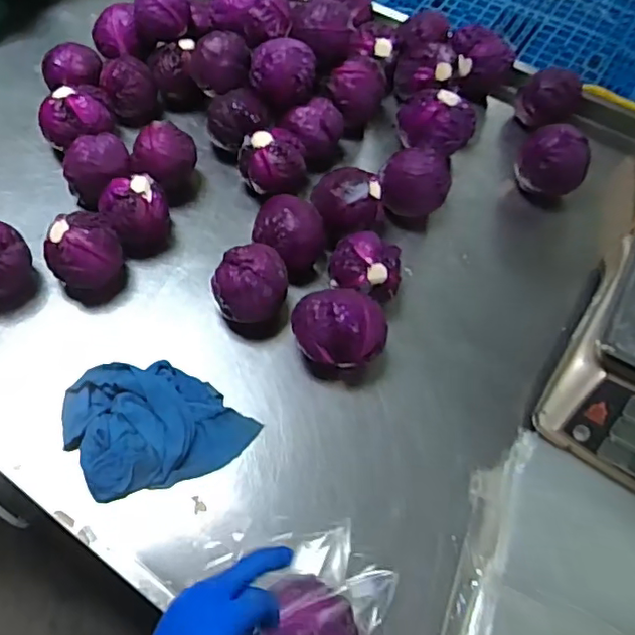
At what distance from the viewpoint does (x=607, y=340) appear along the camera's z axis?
27.18 inches

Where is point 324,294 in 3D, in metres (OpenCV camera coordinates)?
(0.002, -0.028, 0.727)

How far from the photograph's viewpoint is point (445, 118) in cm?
85.8

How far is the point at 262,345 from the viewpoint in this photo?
0.787 m

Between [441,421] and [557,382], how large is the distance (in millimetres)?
135

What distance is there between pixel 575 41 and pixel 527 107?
77.8cm

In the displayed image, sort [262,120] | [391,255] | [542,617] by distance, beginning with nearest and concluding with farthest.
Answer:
[542,617] < [391,255] < [262,120]

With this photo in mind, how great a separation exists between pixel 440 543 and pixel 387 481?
87mm

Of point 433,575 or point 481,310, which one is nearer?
point 433,575

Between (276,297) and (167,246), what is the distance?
0.209 meters

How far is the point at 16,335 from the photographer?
74.2 cm

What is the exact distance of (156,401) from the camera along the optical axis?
2.282ft

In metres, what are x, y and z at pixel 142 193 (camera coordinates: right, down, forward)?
(-0.244, -0.170, 0.769)

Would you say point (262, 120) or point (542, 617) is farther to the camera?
point (262, 120)

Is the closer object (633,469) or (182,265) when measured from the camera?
(633,469)

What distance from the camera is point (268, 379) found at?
76.6 cm

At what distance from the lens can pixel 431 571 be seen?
26.49 inches

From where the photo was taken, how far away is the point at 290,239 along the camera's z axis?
0.777m

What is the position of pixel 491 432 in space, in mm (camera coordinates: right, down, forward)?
(201, 140, 759)

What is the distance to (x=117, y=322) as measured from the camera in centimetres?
78.7

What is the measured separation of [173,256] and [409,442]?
1.354 ft

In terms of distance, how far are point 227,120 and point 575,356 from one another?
1.829 ft

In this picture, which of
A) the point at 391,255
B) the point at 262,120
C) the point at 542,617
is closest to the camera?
the point at 542,617
